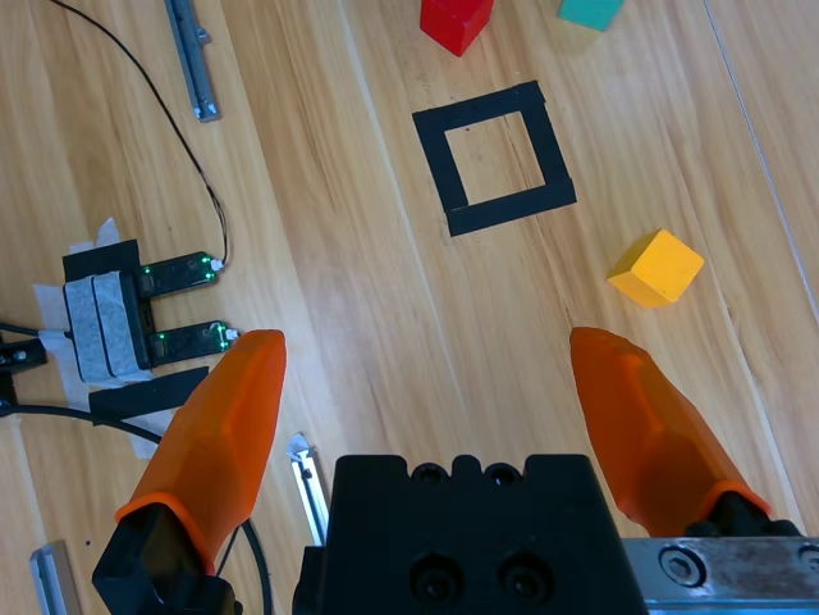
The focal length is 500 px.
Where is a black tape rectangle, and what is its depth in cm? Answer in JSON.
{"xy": [494, 155], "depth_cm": 38.8}
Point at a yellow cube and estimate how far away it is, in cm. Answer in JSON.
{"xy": [655, 268], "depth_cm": 34.3}
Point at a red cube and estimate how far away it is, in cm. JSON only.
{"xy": [454, 22], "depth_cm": 35.8}
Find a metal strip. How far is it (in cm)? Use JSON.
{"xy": [191, 58], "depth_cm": 37.2}
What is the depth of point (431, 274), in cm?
38.0
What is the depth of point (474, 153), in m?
0.388
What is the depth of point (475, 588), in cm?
6.3
